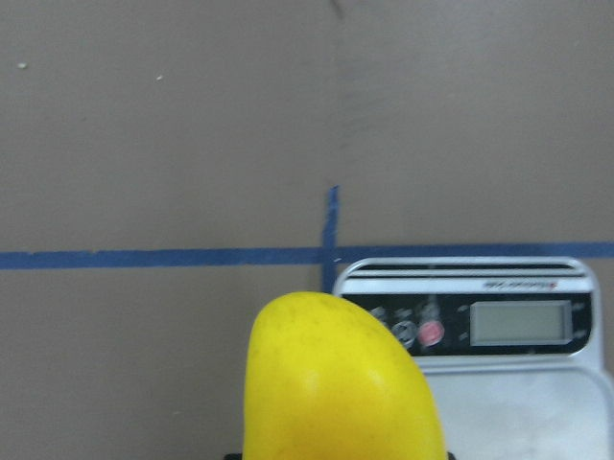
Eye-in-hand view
Compute the depth of the surface at (238, 251) in camera coordinates.

~25.6cm

Estimate the camera's range to the surface at (219, 294).

~25.2cm

Can you measure the surface at (59, 356) to the surface at (38, 333)?

~1.8cm

